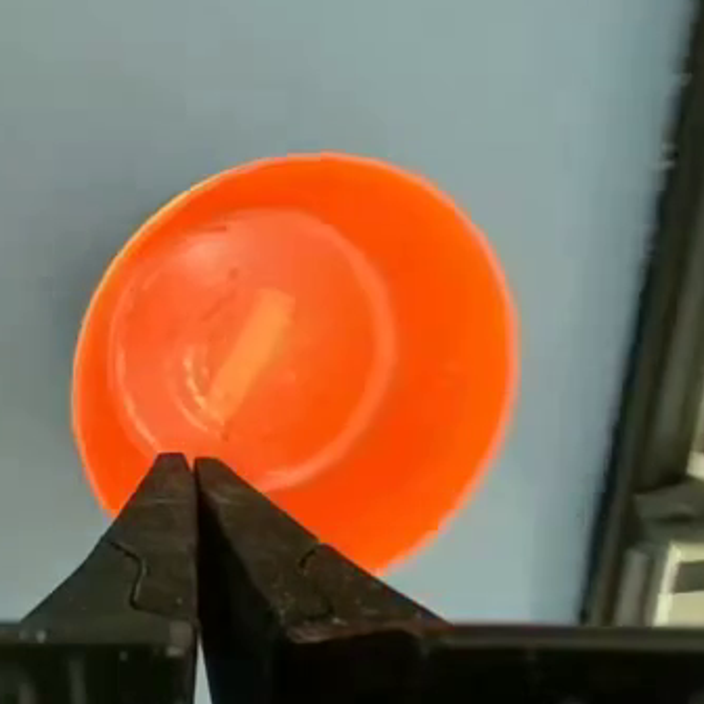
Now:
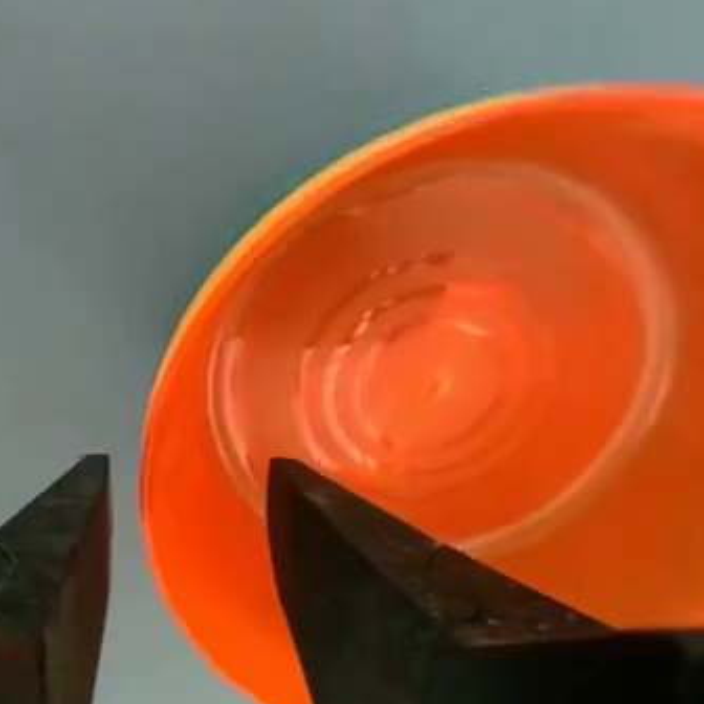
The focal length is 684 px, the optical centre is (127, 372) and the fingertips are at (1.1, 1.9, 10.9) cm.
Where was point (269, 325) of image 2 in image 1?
[142, 323]
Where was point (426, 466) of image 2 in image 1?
[252, 424]
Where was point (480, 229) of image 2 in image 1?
[270, 257]
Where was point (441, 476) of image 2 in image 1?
[254, 433]
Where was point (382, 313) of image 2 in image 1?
[220, 316]
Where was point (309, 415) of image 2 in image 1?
[175, 386]
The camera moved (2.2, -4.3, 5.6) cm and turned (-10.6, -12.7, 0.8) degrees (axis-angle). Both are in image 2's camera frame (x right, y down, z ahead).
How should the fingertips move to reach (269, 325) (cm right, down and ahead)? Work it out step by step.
Match in image 1: (142, 323)
Lens distortion: small
Corrected for the turn = (142, 323) rotated by (10.6, 12.7, -0.8) degrees = (299, 187)
Shift in y = 187 − 325 = -138 px
Pixels from centre = 187 − 372 = -185 px
Depth = (focal length × move down − pixels from centre × move ahead) ÷ shift = (684 × (-4.3) − (-185) × 5.6) ÷ (-138) = (-2941.2 − (-1036)) ÷ (-138) = -1905.2 ÷ (-138) = 13.8 cm
Right of the camera = (x − centre x) × depth ÷ focal length = (269 − 127) × 13.8 ÷ 684 = 2.9 cm
Down from the camera = (y − centre y) × depth ÷ focal length = (325 − 372) × 13.8 ÷ 684 = -0.9 cm
Offset = (right, down, depth) − fingertips = (2.9, -0.9, 13.8) − (1.1, 1.9, 10.9) = (1.8, -2.8, 2.9) cm
Would the fingertips close on that exact spot? no
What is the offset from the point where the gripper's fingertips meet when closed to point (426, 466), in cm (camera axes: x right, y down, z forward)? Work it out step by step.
Match in image 1: (252, 424)
Lens distortion: small
Corrected for the turn = (252, 424) rotated by (10.6, 12.7, -0.8) degrees = (419, 293)
Shift in y = 293 − 466 = -173 px
Pixels from centre = 293 − 372 = -79 px
Depth = (focal length × move down − pixels from centre × move ahead) ÷ shift = (684 × (-4.3) − (-79) × 5.6) ÷ (-173) = (-2941.2 − (-442.4)) ÷ (-173) = -2498.8 ÷ (-173) = 14.4 cm
Right of the camera = (x − centre x) × depth ÷ focal length = (426 − 127) × 14.4 ÷ 684 = 6.3 cm
Down from the camera = (y − centre y) × depth ÷ focal length = (466 − 372) × 14.4 ÷ 684 = 2.0 cm
Offset = (right, down, depth) − fingertips = (6.3, 2.0, 14.4) − (1.1, 1.9, 10.9) = (5.2, 0.1, 3.5) cm
Would the fingertips close on that exact spot? no
